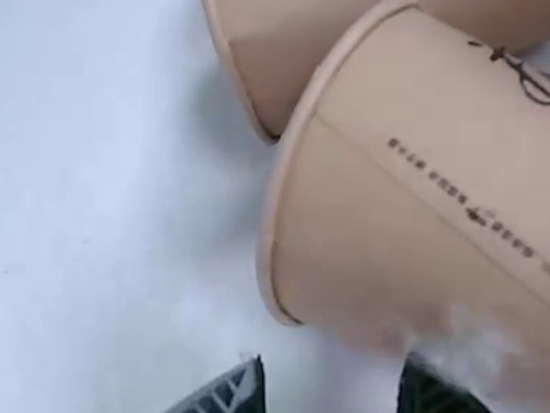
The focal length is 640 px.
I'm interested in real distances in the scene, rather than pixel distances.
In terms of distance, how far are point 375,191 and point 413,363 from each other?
0.112ft

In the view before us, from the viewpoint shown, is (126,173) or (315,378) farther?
(126,173)

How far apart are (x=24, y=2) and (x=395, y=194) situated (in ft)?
0.840

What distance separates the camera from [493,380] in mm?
105

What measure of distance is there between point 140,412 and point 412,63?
0.440ft

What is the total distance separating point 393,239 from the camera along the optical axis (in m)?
0.105

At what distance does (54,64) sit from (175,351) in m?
0.145

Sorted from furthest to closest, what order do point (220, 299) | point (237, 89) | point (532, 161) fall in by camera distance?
point (220, 299), point (237, 89), point (532, 161)

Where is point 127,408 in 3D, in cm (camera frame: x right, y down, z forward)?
(-4.5, 6.1, 19.3)

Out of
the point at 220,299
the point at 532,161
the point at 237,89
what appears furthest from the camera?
the point at 220,299

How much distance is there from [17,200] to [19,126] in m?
0.036

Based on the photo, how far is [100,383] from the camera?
202 mm

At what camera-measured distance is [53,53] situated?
281mm

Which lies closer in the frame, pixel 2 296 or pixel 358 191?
pixel 358 191

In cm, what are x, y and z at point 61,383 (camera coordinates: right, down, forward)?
(-6.9, 5.8, 20.8)

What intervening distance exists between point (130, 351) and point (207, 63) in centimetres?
10.7

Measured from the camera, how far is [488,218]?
0.098 meters

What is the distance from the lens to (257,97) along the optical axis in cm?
14.7

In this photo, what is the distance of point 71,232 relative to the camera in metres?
0.235

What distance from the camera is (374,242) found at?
0.107 metres

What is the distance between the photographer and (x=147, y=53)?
25.6cm

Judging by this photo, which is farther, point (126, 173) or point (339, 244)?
point (126, 173)

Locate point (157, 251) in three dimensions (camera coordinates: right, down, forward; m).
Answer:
(-0.039, 0.015, 0.215)
